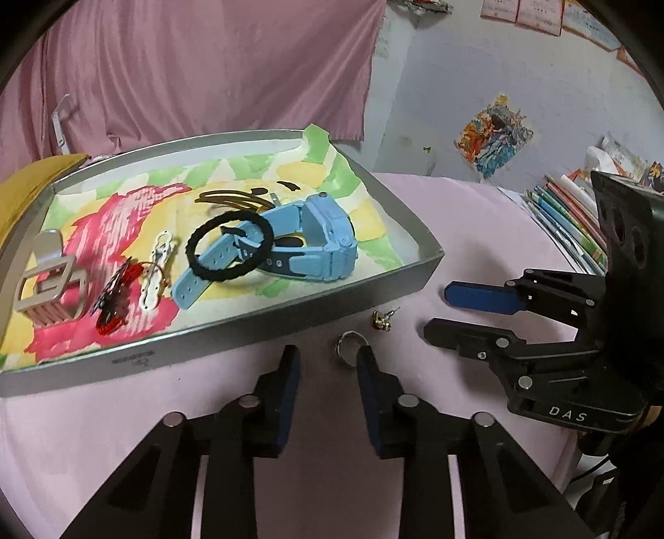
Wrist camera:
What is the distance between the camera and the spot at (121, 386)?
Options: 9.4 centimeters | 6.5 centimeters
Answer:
9.4 centimeters
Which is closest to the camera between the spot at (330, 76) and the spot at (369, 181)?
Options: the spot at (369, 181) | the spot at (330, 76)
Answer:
the spot at (369, 181)
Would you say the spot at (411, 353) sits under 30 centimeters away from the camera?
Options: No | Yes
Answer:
Yes
